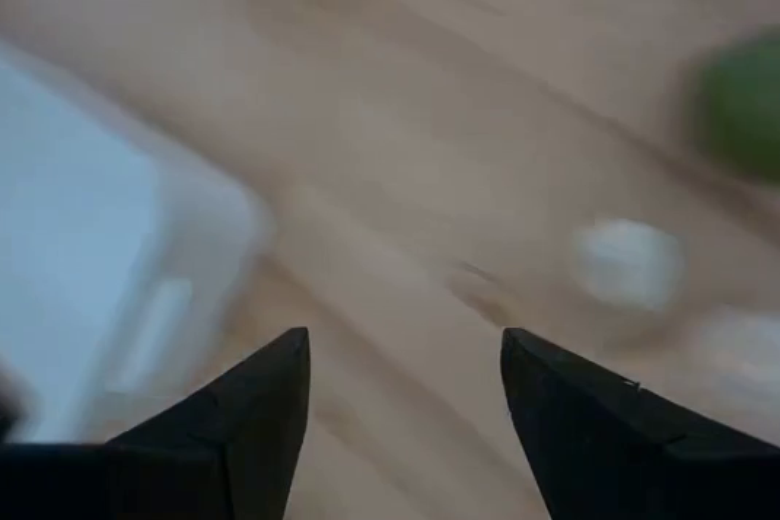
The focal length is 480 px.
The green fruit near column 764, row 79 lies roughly 13 centimetres from the fingertips.
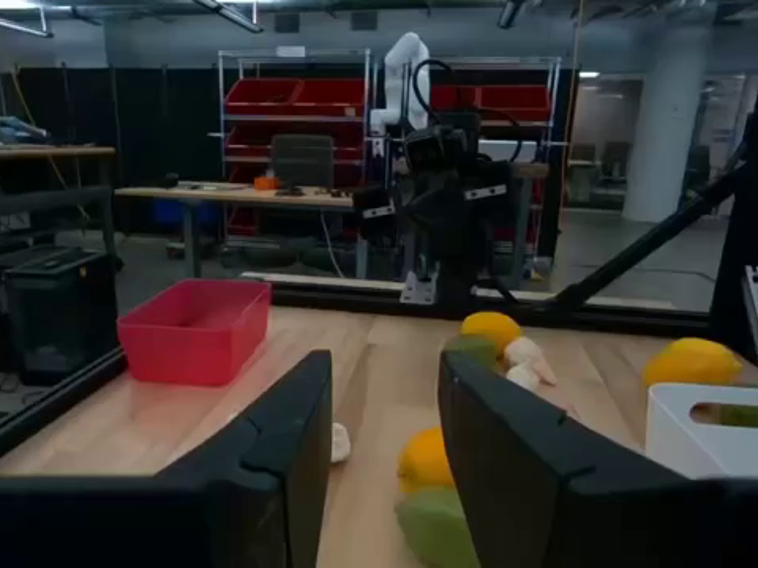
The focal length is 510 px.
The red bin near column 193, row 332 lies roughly 44 centimetres from the fingertips.
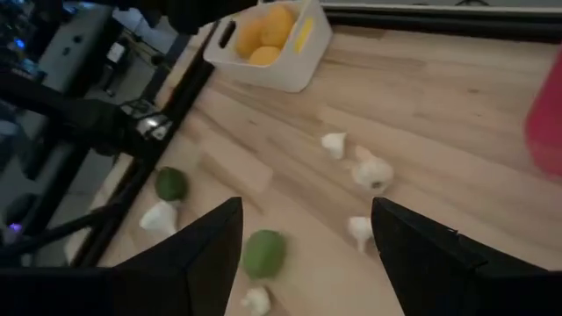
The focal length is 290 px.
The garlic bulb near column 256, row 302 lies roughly 28 centimetres from the fingertips.
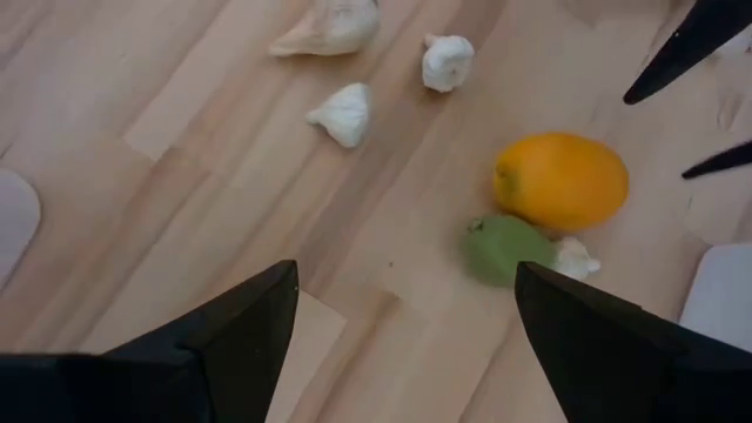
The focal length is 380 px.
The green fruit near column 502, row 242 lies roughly 12 centimetres from the fingertips.
